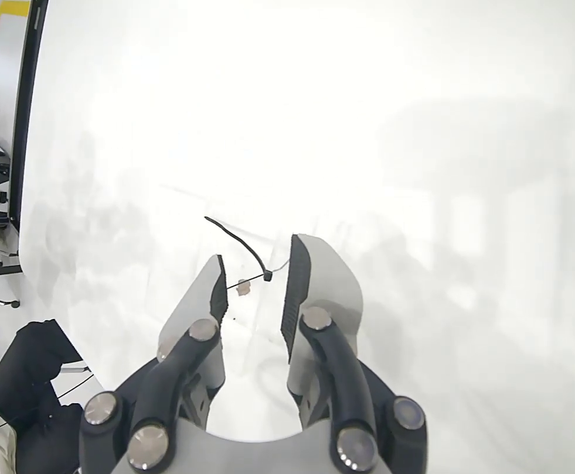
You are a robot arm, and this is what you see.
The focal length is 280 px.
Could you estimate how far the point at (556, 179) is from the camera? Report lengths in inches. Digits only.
4.9
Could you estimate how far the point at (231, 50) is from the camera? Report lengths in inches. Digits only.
7.7
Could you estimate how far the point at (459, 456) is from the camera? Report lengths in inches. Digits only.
5.8
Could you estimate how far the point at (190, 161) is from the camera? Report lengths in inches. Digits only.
8.7
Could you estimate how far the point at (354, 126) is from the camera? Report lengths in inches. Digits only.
6.4
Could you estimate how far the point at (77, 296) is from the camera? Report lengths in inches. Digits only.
12.6
